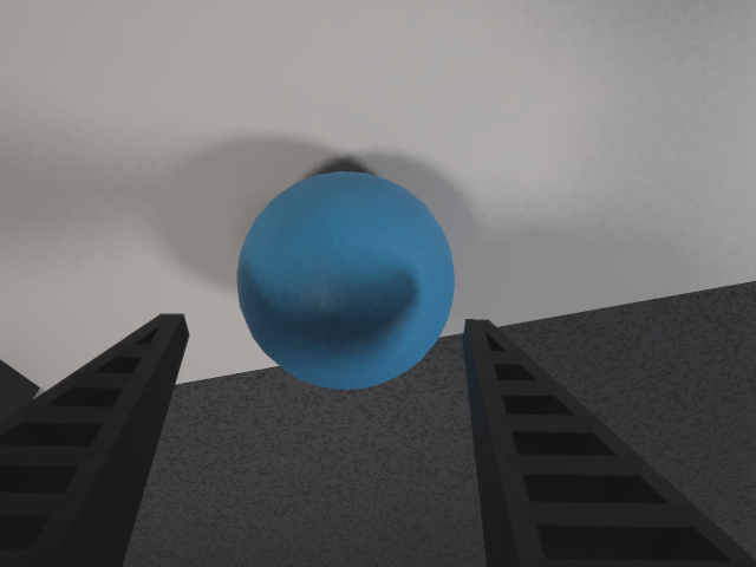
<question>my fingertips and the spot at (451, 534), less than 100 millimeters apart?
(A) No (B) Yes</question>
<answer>(A)</answer>
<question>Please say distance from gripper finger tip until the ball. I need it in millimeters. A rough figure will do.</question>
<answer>13 millimeters</answer>
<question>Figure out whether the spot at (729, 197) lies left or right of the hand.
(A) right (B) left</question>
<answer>(A)</answer>
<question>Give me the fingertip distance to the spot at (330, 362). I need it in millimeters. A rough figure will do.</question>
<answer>17 millimeters</answer>
